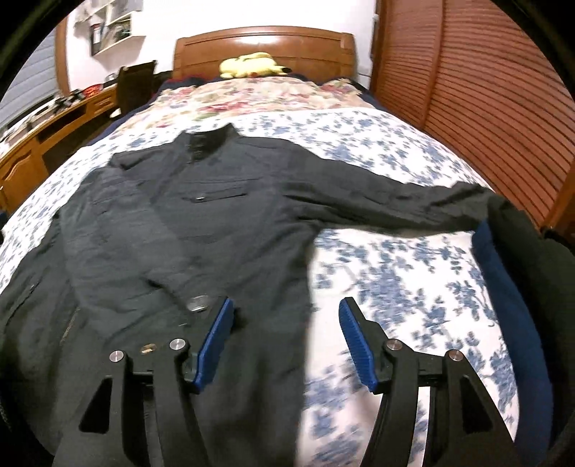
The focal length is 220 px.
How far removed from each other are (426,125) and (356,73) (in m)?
1.239

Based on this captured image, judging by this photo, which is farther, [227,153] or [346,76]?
[346,76]

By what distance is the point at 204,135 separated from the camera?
0.497 metres

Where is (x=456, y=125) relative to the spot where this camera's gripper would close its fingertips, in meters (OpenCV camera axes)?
(0.520, -0.406, 0.336)

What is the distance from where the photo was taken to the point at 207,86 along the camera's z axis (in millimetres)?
1200

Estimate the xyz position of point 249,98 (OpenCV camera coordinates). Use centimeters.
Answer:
(-19.8, -79.8, 102.2)

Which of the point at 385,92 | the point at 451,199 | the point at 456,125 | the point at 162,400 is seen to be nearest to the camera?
the point at 162,400

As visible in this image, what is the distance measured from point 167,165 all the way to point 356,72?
69.17 inches

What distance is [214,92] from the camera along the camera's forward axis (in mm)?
1133

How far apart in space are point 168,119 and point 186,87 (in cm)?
73.6

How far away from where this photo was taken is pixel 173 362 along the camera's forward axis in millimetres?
63

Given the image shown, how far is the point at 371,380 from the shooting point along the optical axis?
61 millimetres

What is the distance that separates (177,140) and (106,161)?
0.281 metres

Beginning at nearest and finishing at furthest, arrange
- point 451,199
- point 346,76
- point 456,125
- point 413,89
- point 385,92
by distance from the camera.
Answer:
1. point 451,199
2. point 456,125
3. point 413,89
4. point 385,92
5. point 346,76

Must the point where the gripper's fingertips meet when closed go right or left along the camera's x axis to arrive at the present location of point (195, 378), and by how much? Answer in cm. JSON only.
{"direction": "left", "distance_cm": 3.0}

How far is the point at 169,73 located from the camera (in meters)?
1.263

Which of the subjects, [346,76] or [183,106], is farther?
[346,76]

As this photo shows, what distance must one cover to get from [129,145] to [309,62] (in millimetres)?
1465

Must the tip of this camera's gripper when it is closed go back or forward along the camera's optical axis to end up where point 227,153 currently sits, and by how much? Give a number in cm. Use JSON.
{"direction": "forward", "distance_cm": 36.8}

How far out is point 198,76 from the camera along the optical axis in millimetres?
1301

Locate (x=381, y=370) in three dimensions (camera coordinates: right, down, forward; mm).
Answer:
(32, 42, 63)

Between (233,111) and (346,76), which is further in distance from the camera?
(346,76)

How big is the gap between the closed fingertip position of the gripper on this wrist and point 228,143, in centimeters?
52.5

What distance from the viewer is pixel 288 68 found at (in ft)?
4.137

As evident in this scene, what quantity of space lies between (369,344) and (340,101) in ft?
4.312

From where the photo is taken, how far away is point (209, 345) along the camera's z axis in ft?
0.244

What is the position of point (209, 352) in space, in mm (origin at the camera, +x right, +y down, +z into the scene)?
(-28, 38, 73)
